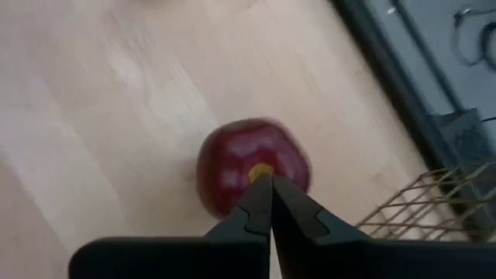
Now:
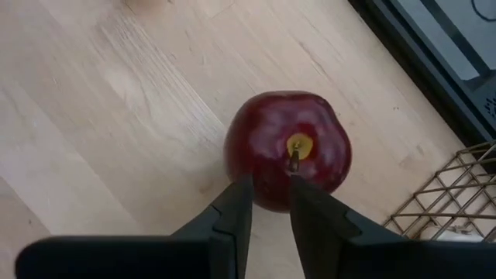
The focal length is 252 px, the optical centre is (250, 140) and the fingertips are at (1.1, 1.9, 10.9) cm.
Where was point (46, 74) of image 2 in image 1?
[54, 50]
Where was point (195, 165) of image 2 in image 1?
[185, 153]
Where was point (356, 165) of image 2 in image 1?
[325, 178]
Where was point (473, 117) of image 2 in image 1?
[440, 146]
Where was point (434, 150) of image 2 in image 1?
[402, 170]
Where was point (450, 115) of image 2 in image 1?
[421, 141]
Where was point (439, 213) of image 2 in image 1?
[397, 223]
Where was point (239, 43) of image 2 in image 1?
[241, 46]
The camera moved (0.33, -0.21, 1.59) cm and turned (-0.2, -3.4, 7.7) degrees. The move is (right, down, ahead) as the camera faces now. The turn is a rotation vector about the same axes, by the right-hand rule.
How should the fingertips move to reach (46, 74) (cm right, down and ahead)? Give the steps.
Same point in image 1: (54, 50)
Lens distortion: small
With the camera's turn undone = (54, 50) rotated by (0.2, 3.4, -7.7) degrees = (67, 78)
Parallax in x = 67 − 46 = 21 px
Pixels from centre = 67 − 250 = -183 px
Depth = (focal length × move right − pixels from centre × move ahead) / parallax = (252 × 0.33 − (-183) × 1.59) / 21 = (83.16 − (-290.97)) / 21 = 374.13 / 21 = 17.8 cm
Right of the camera ≈ -14.6 cm
Down from the camera ≈ -4.7 cm
From the fingertips = (right, down, depth) − fingertips = (-14.6, -4.7, 17.8) − (1.1, 1.9, 10.9) = (-15.7, -6.6, 6.9) cm
Is that point where the fingertips would close? no
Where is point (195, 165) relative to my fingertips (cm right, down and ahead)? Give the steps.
Same point in image 1: (185, 153)
Lens distortion: small
With the camera's turn undone = (185, 153) rotated by (0.2, 3.4, -7.7) degrees = (203, 159)
Parallax in x = 203 − 195 = 8 px, too small to triangulate
Depth by eye ≈ 19.1 cm
Right of the camera = (x − centre x) × depth / focal length = (195 − 250) × 19.1 / 252 = -4.2 cm
Down from the camera = (y − centre y) × depth / focal length = (165 − 140) × 19.1 / 252 = 1.9 cm
From the fingertips = (right, down, depth) − fingertips = (-4.2, 1.9, 19.1) − (1.1, 1.9, 10.9) = (-5.3, 0.0, 8.2) cm
Is that point where the fingertips would close? no
